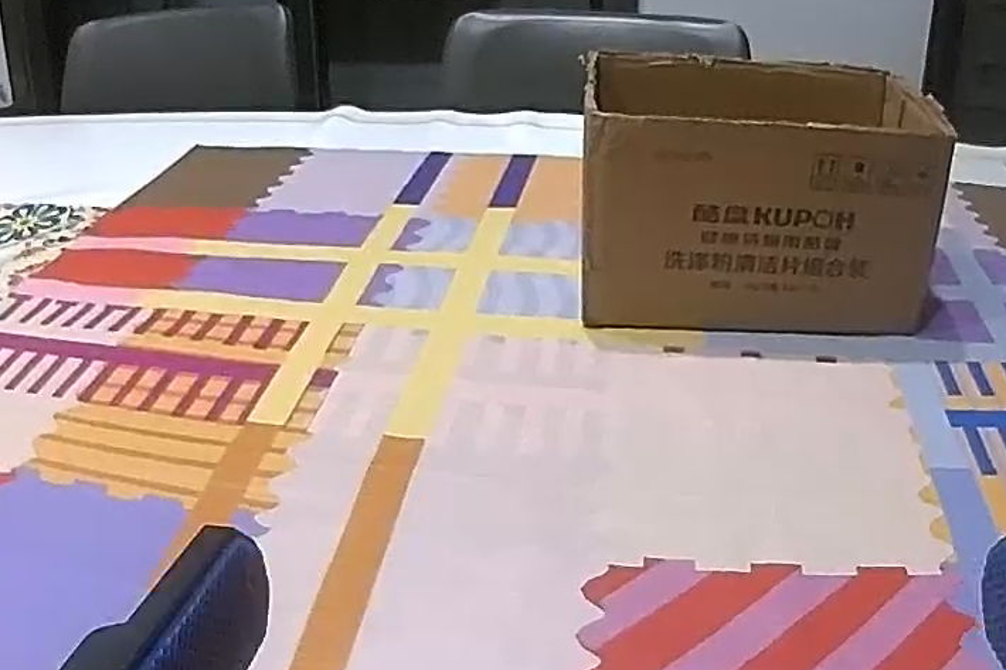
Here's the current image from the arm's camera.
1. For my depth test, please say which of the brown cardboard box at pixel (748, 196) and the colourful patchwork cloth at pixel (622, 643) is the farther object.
the brown cardboard box
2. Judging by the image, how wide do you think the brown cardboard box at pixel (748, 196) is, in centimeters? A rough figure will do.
23 cm
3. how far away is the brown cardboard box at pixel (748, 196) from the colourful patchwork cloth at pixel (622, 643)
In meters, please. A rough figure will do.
0.28 m
